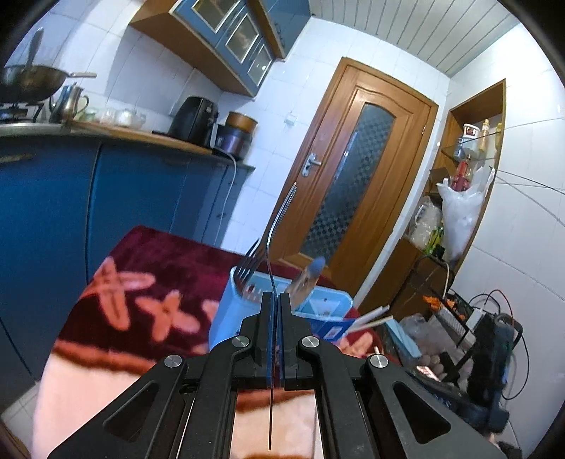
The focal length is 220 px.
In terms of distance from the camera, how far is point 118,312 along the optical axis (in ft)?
0.76

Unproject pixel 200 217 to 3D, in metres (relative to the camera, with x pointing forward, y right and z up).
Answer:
(1.186, -0.444, 0.137)

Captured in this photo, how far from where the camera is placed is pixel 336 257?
1615mm

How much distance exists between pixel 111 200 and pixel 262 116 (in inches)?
51.82

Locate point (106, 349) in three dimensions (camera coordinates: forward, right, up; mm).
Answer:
(171, -199, -125)

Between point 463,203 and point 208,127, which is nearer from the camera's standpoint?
point 463,203

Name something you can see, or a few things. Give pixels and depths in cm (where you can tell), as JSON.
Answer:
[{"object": "light blue utensil box", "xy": [226, 310], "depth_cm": 23.3}, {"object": "metal fork", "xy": [275, 225]}, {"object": "wooden door", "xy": [353, 183], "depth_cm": 146.8}]

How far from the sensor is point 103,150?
0.40 metres

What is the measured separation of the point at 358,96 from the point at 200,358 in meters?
1.78

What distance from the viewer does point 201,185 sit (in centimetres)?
103.6

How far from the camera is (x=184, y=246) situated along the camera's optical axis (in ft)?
1.56

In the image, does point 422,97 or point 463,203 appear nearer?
point 463,203

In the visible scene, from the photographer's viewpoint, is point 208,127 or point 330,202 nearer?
point 208,127

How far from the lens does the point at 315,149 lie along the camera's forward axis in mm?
1453

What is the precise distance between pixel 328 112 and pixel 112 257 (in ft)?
5.20

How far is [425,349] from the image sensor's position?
0.54 m

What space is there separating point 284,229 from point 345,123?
92.5cm

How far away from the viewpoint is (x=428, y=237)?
111.4 centimetres
